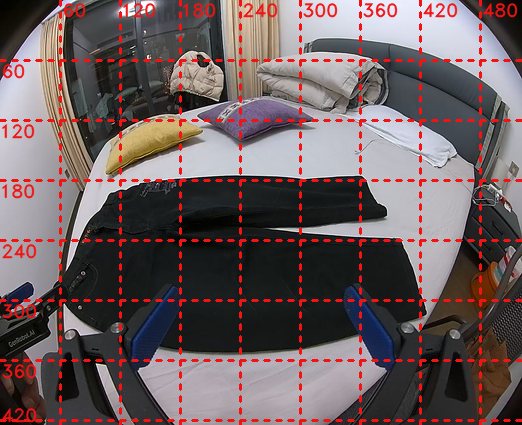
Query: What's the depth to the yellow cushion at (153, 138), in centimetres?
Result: 65.6cm.
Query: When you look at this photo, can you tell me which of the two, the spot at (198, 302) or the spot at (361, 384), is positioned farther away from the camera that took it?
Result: The spot at (198, 302).
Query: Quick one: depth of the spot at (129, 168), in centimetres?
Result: 64.7cm.
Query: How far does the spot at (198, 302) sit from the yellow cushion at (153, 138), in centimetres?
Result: 67.9cm.
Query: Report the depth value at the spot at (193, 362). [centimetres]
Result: 22.9cm.
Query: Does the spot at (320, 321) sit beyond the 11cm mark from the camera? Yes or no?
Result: Yes.
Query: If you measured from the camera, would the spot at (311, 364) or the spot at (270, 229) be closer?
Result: The spot at (311, 364).
